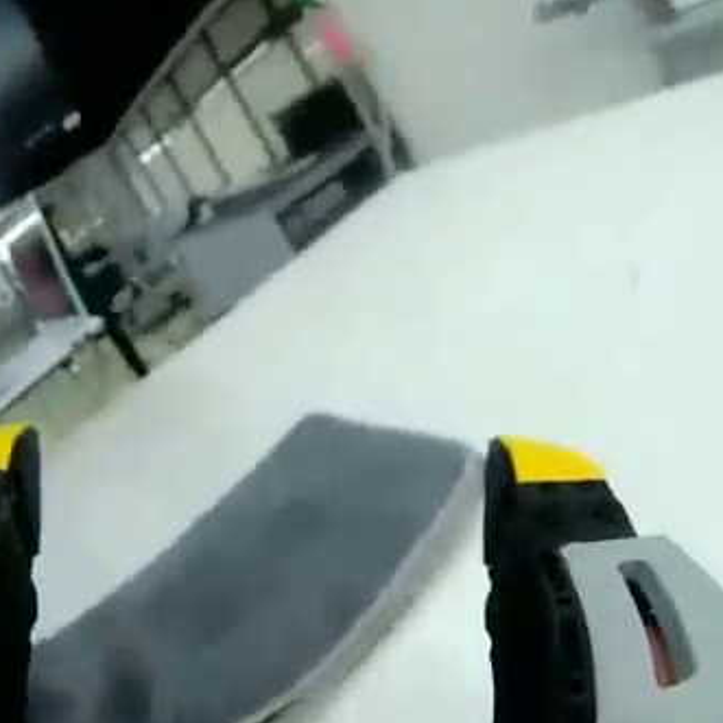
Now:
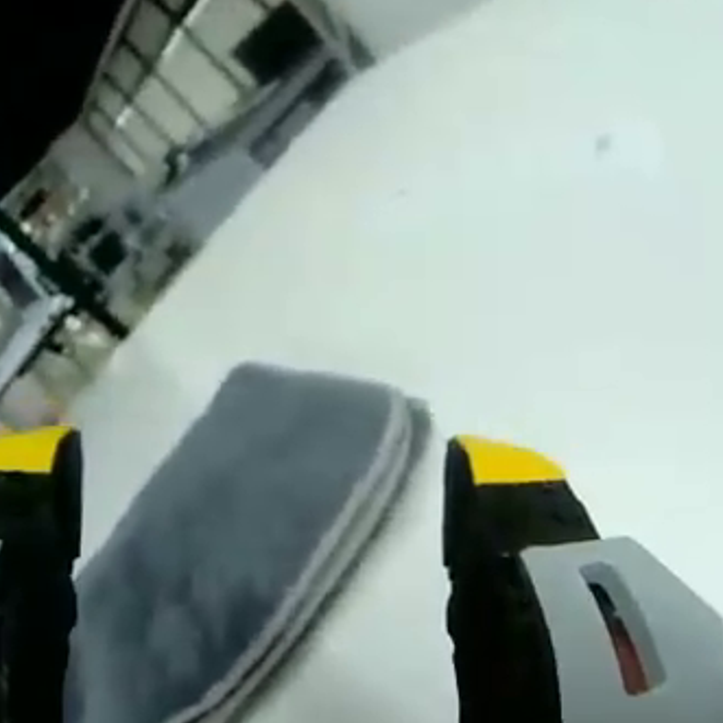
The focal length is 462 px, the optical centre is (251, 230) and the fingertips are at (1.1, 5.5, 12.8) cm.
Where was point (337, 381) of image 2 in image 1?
[412, 436]
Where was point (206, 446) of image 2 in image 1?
[280, 481]
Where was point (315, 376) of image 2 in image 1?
[391, 431]
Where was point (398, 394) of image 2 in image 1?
[471, 451]
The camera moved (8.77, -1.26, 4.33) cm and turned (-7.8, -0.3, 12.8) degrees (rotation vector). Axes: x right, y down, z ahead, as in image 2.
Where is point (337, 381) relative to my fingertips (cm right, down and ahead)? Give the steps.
Same point in image 1: (412, 436)
Lens distortion: too large to triangulate
Estimated depth: about 24.9 cm
Right of the camera: about 4.9 cm
Down from the camera: about 8.6 cm
From the fingertips = (right, down, depth) - fingertips = (4.9, 8.6, 24.9) - (1.1, 5.5, 12.8) = (3.8, 3.1, 12.1) cm
Between the fingers? no
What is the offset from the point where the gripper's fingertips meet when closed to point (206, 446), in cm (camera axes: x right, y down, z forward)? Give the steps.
Same point in image 1: (280, 481)
Lens distortion: too large to triangulate
Estimated depth: about 28.8 cm
Right of the camera: about -3.0 cm
Down from the camera: about 14.7 cm
From the fingertips = (right, down, depth) - fingertips = (-3.0, 14.7, 28.8) - (1.1, 5.5, 12.8) = (-4.1, 9.2, 16.0) cm
Between the fingers? no
